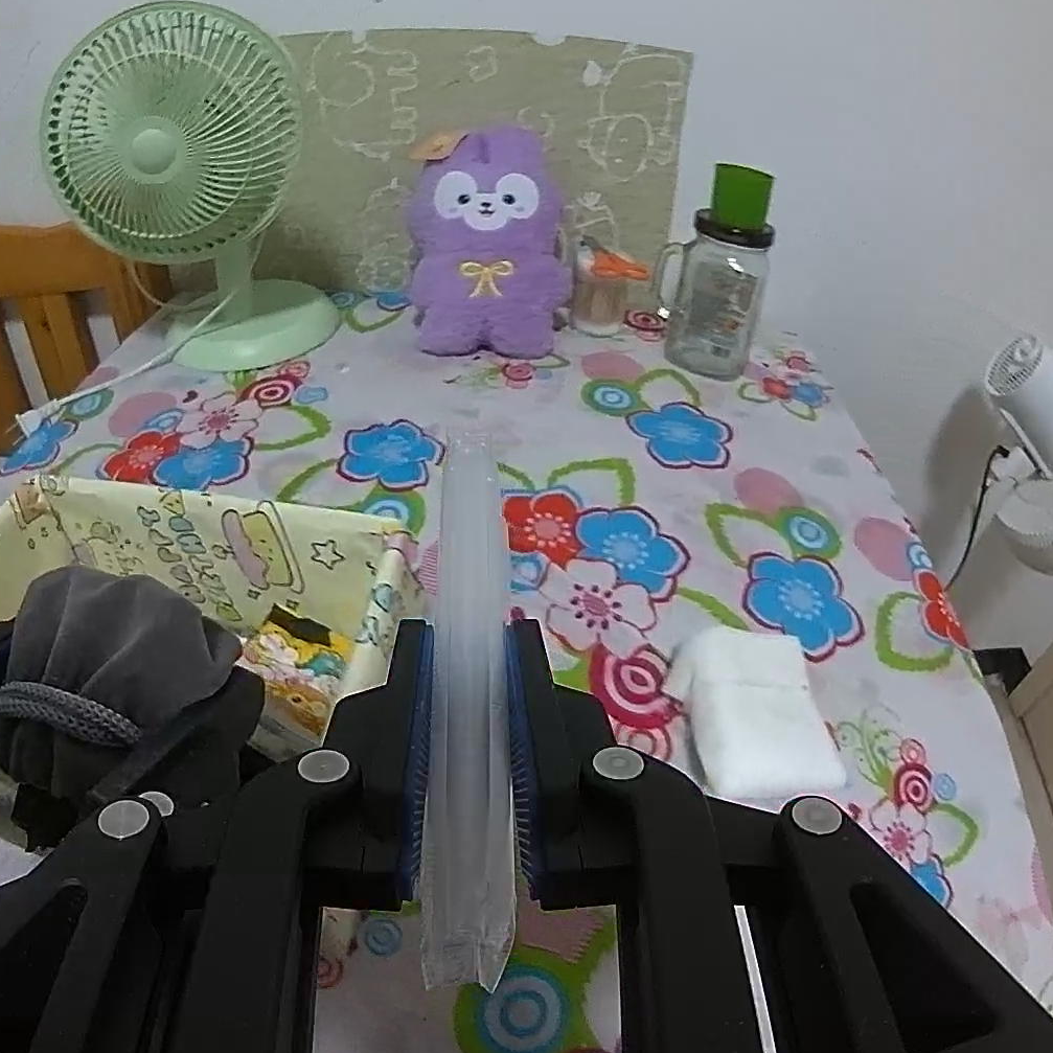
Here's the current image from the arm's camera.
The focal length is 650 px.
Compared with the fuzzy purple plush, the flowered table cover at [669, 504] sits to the right in the photo.
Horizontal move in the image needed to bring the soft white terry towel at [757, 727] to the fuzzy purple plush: left.
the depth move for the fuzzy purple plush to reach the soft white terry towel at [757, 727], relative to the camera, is closer
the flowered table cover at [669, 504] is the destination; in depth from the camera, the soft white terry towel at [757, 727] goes farther
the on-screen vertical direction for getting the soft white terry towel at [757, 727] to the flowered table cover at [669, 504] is up
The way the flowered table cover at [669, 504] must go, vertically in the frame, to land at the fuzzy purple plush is up.
